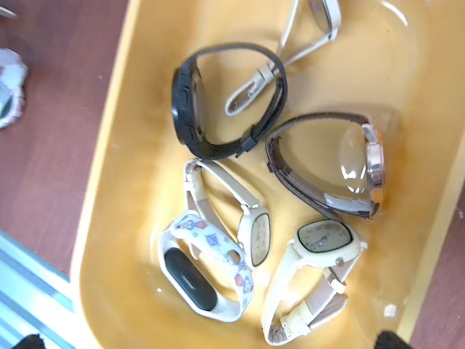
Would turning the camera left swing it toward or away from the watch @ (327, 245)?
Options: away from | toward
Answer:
away from
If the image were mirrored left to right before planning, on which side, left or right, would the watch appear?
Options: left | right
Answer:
left
